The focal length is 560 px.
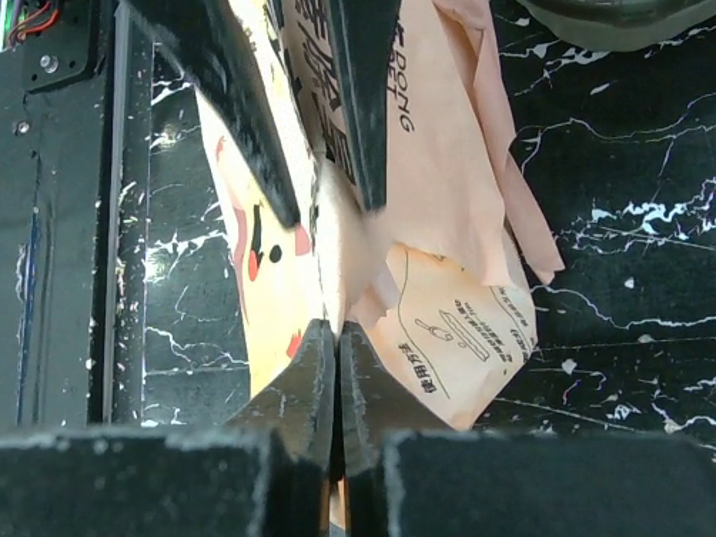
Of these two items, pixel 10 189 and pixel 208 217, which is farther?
pixel 10 189

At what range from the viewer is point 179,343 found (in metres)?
0.353

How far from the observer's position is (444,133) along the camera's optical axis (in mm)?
214

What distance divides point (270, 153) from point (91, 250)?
1.035 feet

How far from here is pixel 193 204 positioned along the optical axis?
1.212 ft

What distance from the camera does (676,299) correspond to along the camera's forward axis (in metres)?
0.260

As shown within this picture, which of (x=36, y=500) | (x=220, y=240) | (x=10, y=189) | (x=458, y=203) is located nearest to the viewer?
(x=36, y=500)

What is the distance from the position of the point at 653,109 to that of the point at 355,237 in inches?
8.27

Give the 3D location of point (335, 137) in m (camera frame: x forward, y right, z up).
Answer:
(0.147, -0.006, 0.034)

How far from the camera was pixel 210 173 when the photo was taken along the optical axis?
14.53 inches

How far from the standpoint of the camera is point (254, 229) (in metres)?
0.228

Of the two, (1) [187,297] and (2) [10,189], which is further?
(2) [10,189]

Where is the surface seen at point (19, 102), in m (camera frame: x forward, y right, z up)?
(0.446, -0.277, 0.136)

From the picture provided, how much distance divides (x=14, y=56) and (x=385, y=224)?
44.4cm

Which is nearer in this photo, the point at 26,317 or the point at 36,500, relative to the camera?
the point at 36,500

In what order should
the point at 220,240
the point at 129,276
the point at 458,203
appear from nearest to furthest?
1. the point at 458,203
2. the point at 220,240
3. the point at 129,276

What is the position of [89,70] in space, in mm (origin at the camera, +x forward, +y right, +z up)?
(421, -207, 152)

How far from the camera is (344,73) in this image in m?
0.116

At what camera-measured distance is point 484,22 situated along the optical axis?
0.234 metres

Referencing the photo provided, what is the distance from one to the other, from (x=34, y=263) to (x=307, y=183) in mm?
341

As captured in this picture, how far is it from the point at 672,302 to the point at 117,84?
1.310 feet

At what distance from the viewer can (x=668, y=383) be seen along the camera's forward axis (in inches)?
10.05

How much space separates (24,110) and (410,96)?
0.377 m
